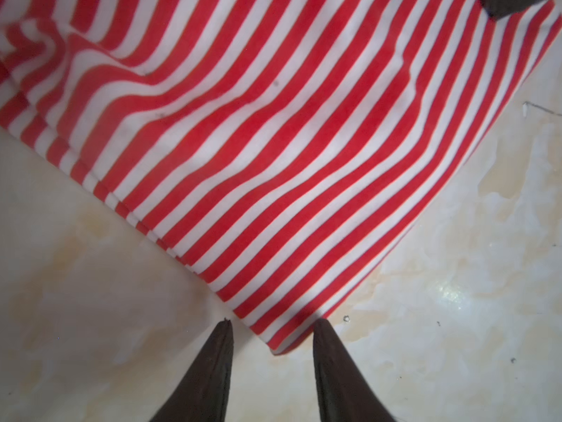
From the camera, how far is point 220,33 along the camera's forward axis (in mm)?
77

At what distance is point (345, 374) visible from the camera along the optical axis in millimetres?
68

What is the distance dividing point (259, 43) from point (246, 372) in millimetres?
132

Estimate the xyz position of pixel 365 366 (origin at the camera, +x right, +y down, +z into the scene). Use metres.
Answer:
(0.045, 0.078, 0.132)

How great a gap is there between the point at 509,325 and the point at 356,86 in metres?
0.170

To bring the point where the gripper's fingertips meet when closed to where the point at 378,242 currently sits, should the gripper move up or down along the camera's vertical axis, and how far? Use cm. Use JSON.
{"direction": "up", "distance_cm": 3.5}

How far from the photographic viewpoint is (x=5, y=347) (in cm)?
8.7

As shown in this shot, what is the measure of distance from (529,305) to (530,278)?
0.017 metres

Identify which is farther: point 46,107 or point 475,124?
point 475,124

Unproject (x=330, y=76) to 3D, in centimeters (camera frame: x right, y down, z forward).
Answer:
(1.8, -4.7, 8.8)

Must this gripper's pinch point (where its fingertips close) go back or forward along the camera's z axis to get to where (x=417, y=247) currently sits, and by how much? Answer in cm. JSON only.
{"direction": "forward", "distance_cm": 3.2}

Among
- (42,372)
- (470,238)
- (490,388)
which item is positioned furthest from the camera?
(490,388)

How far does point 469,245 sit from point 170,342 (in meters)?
0.161

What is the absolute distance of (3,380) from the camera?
89mm

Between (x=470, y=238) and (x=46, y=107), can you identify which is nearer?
(x=46, y=107)

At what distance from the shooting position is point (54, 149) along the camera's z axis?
0.077m

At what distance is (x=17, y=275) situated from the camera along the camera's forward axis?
0.085 m

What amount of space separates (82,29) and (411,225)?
5.84 inches

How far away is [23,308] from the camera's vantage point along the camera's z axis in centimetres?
8.7

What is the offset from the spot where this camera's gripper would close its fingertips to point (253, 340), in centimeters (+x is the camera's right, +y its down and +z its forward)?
(-0.8, 1.0, 1.7)

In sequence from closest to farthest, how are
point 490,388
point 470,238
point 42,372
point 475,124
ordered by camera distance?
1. point 42,372
2. point 475,124
3. point 470,238
4. point 490,388

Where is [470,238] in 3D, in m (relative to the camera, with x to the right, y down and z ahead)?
(0.104, 0.014, 0.137)

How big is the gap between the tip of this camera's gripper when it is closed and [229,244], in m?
0.039

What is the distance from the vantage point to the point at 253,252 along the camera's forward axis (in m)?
0.100

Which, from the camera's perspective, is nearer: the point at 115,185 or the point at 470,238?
the point at 115,185

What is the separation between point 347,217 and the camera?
4.17 inches

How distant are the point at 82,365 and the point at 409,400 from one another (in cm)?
17.0
